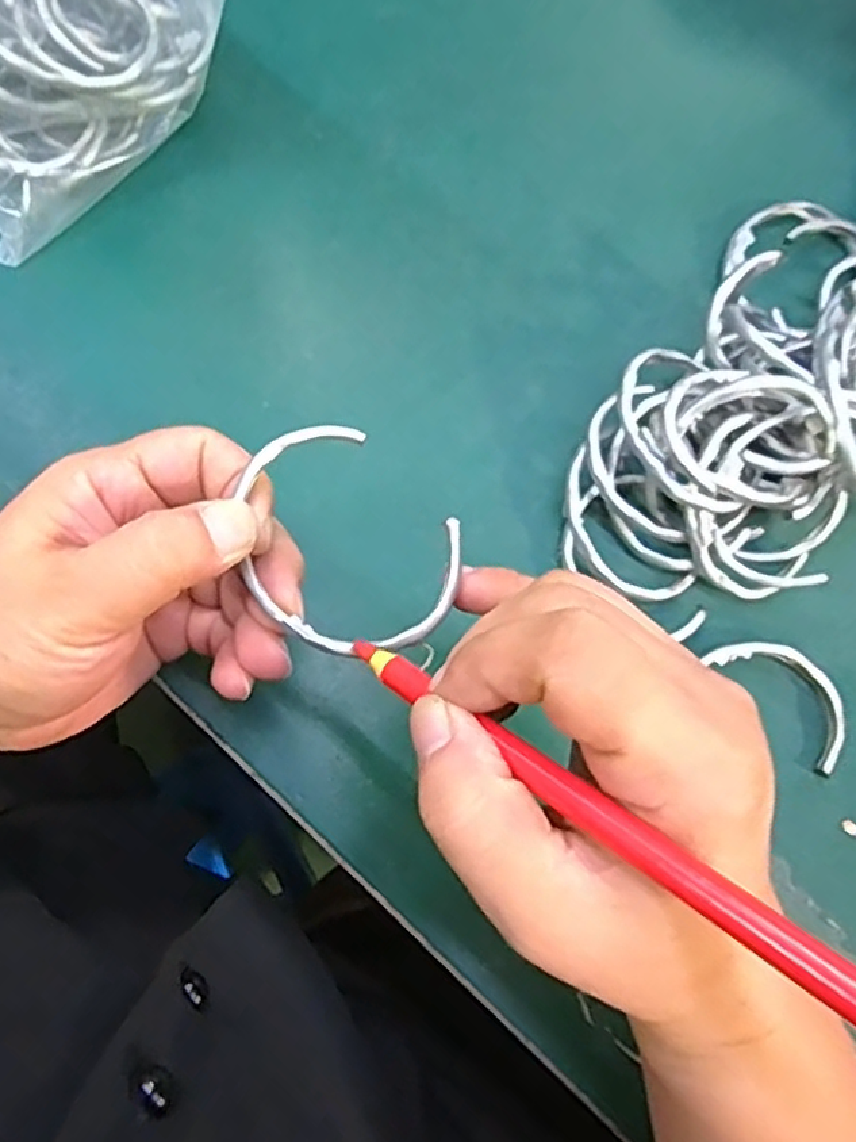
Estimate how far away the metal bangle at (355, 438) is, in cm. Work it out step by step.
Opposite edges: (348, 427), (348, 657)
Actual size ≈ 6.4 cm
Size in pixels = 657 − 427 = 230 px
Focal length ≈ 810 px
Distance = focal length × actual size / size in pixels = 810 × 6.4 / 230 = 22.5 cm
